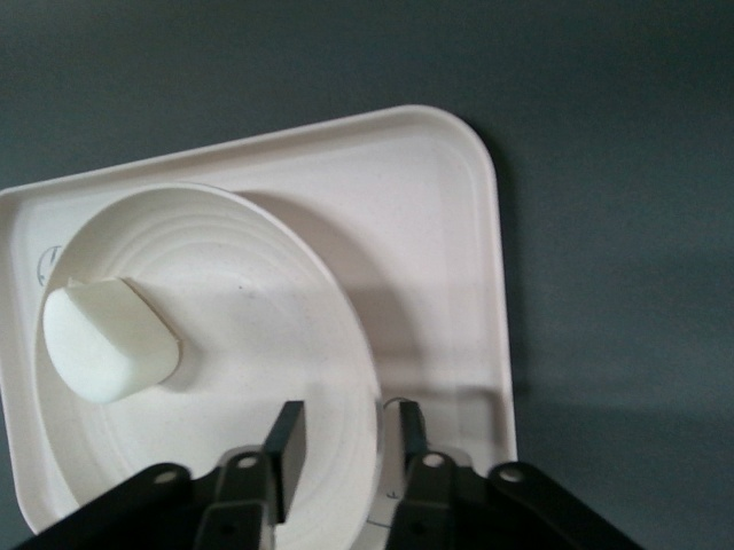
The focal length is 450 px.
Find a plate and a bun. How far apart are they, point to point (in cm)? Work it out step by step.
Plate: pixel (254, 332), depth ≈ 21.3 cm
Bun: pixel (109, 343), depth ≈ 19.3 cm
Difference in the image plane ≈ 5.9 cm
Depth difference = 21.3 − 19.3 = 2.0 cm
Total distance = √(difference in the image plane² + depth difference²) = √(5.9² + 2.0²) = 6.2 cm
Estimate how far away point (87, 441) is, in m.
0.243
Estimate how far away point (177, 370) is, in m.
0.229
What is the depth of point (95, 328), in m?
0.194
